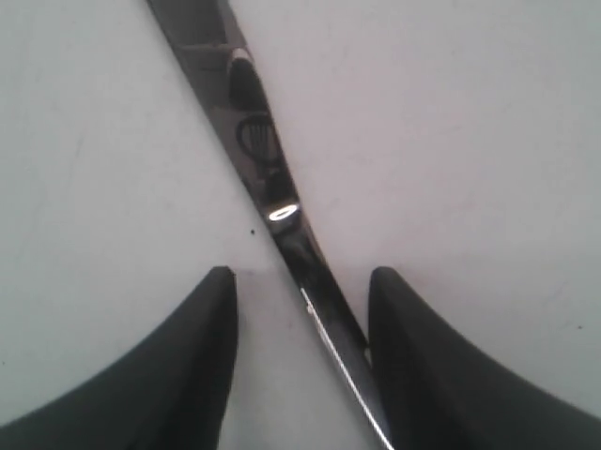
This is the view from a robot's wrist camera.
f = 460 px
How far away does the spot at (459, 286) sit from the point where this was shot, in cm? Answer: Estimated at 13.3 cm.
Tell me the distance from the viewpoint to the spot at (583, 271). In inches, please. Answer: Roughly 5.1 in from the viewpoint.
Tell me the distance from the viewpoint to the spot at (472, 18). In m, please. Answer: It's about 0.119 m away.
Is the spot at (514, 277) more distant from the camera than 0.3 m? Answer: no
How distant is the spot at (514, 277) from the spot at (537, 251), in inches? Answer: Looks like 0.4 in.
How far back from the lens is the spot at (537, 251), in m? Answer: Maybe 0.130 m.
